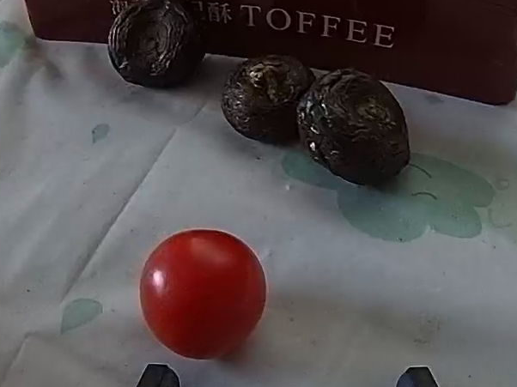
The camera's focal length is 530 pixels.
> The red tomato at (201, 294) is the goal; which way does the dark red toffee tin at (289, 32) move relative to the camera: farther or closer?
closer
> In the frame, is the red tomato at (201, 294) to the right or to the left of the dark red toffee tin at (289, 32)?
left
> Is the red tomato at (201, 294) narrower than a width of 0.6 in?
no
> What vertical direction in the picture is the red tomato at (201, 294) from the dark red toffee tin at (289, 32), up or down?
down
